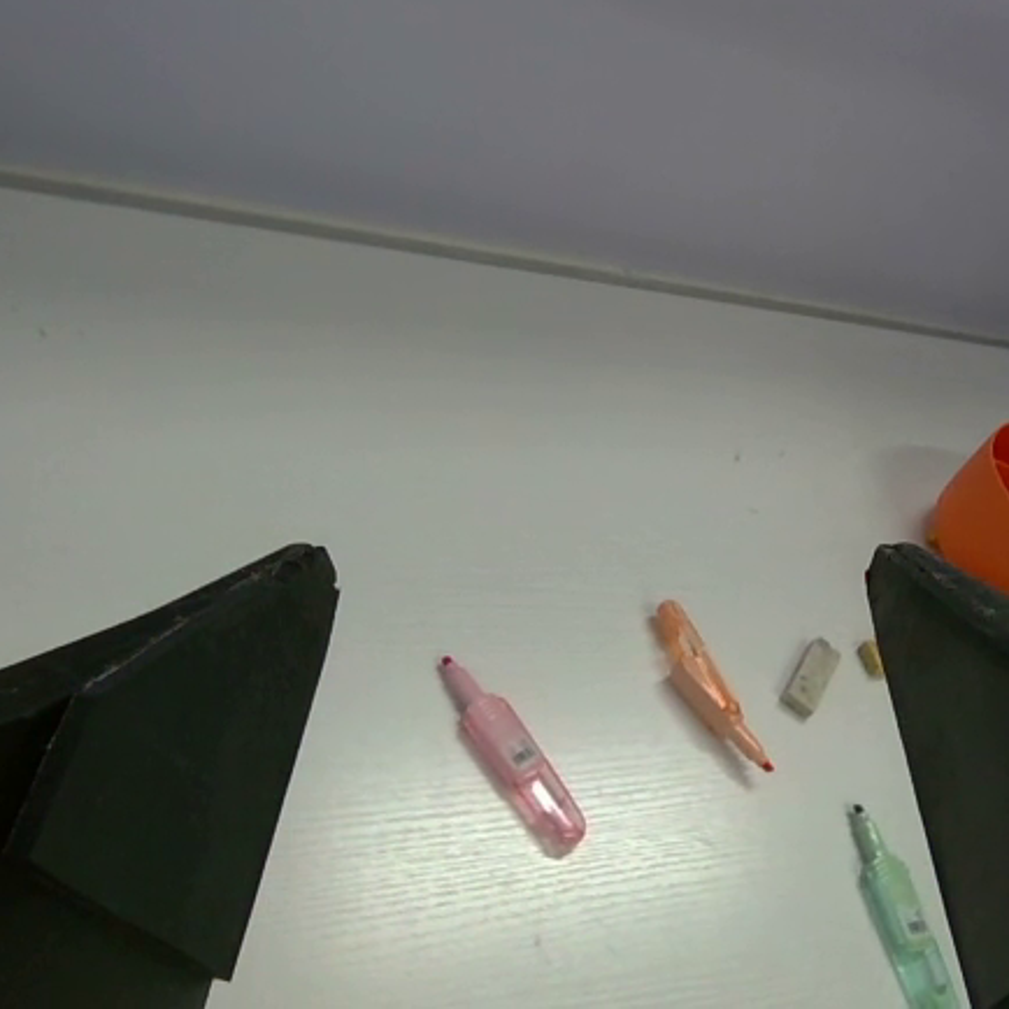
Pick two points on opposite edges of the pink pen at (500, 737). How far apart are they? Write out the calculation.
Actual size ≈ 11.7 cm
Edges: (445, 656), (573, 845)
Size in the image = √((573 - 445)² + (845 - 656)²) = 228 px
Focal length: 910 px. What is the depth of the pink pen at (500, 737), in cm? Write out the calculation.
Distance from the camera = focal length × actual size / size in the image = 910 × 11.7 / 228 = 46.7 cm
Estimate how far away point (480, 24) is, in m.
0.639
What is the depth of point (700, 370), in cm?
74.7
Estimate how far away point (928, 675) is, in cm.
12.3
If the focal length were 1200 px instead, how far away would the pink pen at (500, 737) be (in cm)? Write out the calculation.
Distance from the camera = focal length × actual size / size in the image = 1200 × 11.7 / 228 = 61.6 cm
